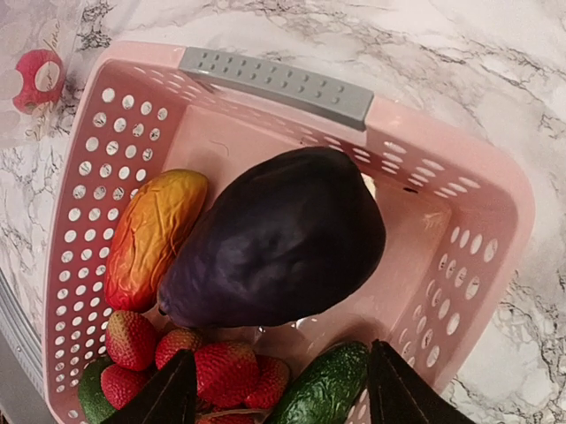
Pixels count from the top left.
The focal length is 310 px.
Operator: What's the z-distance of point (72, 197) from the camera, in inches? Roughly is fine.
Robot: 6
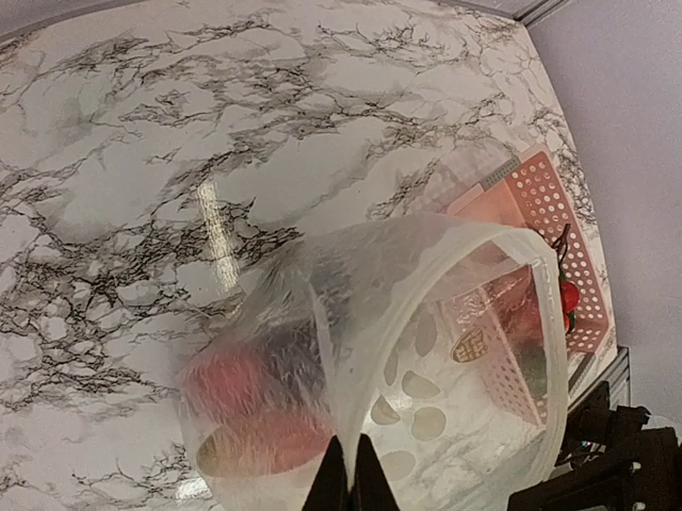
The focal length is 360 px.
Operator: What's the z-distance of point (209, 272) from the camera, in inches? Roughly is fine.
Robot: 12
